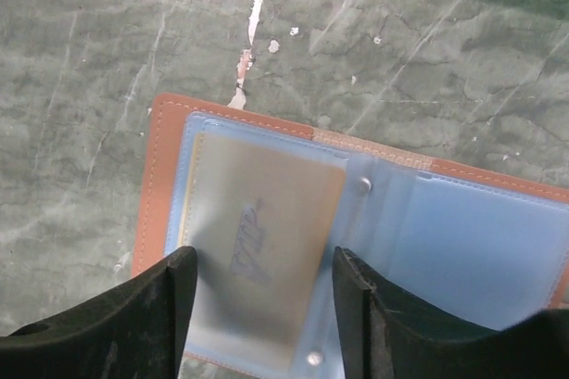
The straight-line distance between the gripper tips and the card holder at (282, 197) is 1 inch.
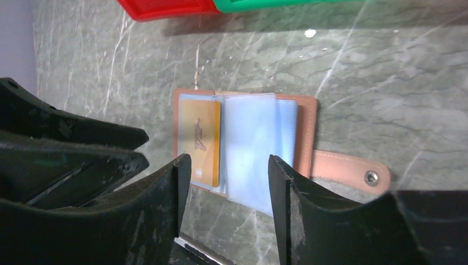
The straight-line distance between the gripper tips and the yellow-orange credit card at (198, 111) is 4 inches.
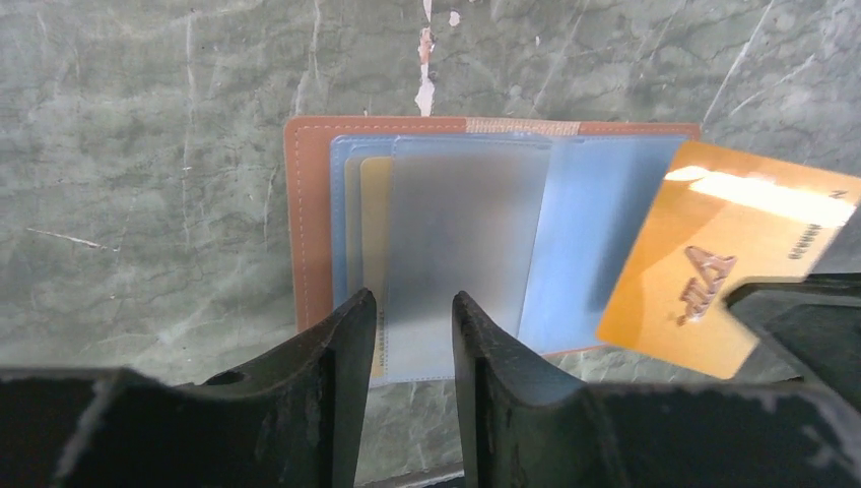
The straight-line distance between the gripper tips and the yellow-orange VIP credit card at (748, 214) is 5 inches.
